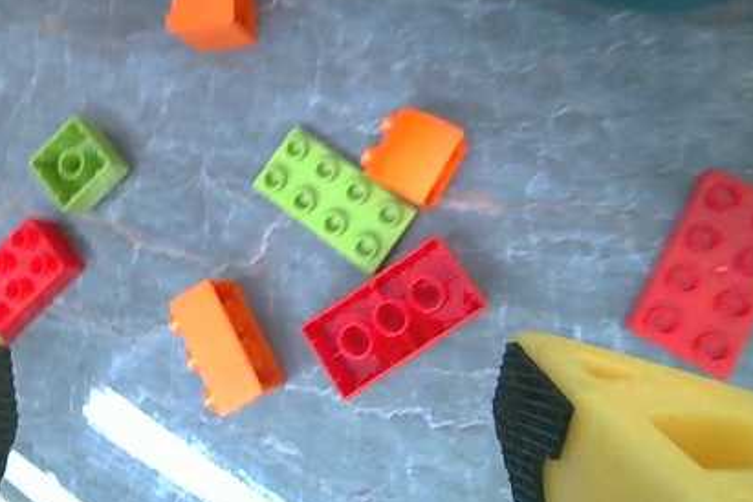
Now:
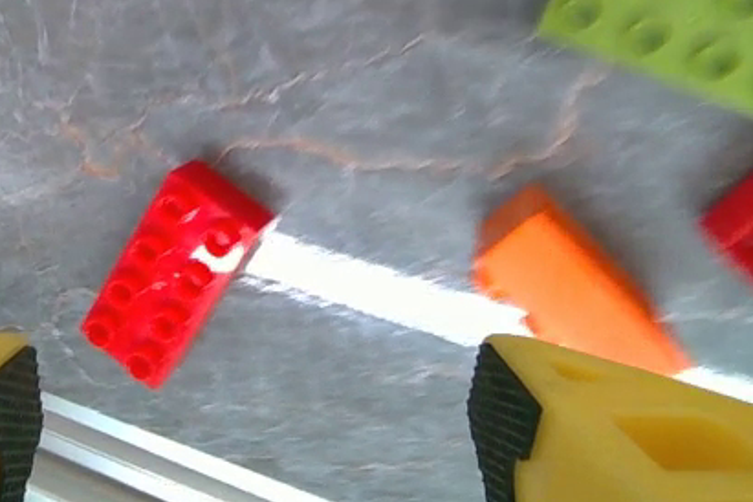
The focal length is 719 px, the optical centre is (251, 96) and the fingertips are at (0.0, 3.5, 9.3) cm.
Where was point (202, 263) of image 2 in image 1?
[29, 281]
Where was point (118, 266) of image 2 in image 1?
out of view
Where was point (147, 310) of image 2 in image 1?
out of view
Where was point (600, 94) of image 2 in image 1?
[284, 233]
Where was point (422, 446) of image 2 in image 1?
[126, 451]
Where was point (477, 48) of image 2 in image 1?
[226, 190]
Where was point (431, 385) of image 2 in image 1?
[144, 406]
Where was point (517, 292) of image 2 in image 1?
[186, 331]
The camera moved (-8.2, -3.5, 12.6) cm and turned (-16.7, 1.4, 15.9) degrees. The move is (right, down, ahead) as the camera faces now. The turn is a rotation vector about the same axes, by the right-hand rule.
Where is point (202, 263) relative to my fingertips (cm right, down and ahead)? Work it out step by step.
In image 1: (29, 281)
Lens distortion: small
Without the rotation = (29, 281) rotated by (16.7, -1.4, -15.9) degrees = (48, 124)
Parallax in x = 48 - 202 = -154 px
Pixels from centre = 48 - 251 = -203 px
Depth = (focal length * move right - pixels from centre * move ahead) / parallax = (719 * (-8.2) - (-203) * 12.6) / (-154) = (-5895.8 - (-2557.8)) / (-154) = -3338 / (-154) = 21.7 cm
Right of the camera = (x - centre x) * depth / focal length = (202 - 251) * 21.7 / 719 = -1.5 cm
Down from the camera = (y - centre y) * depth / focal length = (263 - 96) * 21.7 / 719 = 5.0 cm
From the fingertips = (right, down, depth) - fingertips = (-1.5, 5.0, 21.7) - (0.0, 3.5, 9.3) = (-1.5, 1.5, 12.4) cm
Between the fingers? no
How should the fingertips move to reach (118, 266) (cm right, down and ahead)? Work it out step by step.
In image 1: out of view, so can't triangulate
Depth ~ 21.7 cm
Right of the camera = (x - centre x) * depth / focal length = (118 - 251) * 21.7 / 719 = -4.0 cm
Down from the camera = (y - centre y) * depth / focal length = (266 - 96) * 21.7 / 719 = 5.1 cm
From the fingertips = (right, down, depth) - fingertips = (-4.0, 5.1, 21.7) - (0.0, 3.5, 9.3) = (-4.0, 1.6, 12.4) cm
Between the fingers? no
